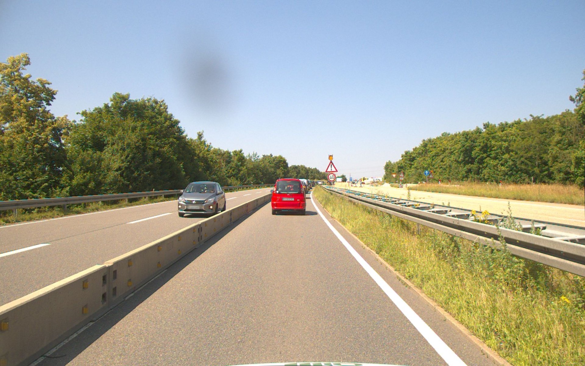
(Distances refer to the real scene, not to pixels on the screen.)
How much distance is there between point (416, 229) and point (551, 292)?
6.84m

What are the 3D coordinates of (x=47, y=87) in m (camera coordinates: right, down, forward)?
(-16.36, -5.79, 32.29)

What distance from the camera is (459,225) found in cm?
832

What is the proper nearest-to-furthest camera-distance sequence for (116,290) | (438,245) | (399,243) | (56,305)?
(56,305) → (116,290) → (438,245) → (399,243)

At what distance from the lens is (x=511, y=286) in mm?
5762

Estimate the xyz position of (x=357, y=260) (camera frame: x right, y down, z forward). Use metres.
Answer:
(1.22, 1.53, 9.88)

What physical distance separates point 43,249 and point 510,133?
76804 millimetres

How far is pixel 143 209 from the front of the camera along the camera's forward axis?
26863 millimetres

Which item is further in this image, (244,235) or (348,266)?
(244,235)

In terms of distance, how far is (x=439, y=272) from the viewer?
731 centimetres

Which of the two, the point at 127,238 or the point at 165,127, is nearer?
the point at 127,238

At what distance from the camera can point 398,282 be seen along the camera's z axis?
24.9 feet

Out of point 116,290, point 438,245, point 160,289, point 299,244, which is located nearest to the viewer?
point 116,290

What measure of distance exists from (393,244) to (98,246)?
6924 mm

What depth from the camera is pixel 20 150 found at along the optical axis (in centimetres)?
2796

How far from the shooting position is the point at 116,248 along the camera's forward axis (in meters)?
11.3

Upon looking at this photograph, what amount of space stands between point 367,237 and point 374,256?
258 cm

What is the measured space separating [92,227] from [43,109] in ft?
61.0

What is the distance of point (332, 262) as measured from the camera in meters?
9.55

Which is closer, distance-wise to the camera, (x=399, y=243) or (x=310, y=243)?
(x=399, y=243)

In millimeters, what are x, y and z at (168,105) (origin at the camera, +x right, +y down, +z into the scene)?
(-12795, -7012, 48884)

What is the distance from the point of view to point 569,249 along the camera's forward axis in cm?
491

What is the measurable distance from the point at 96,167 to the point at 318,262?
26.6 metres
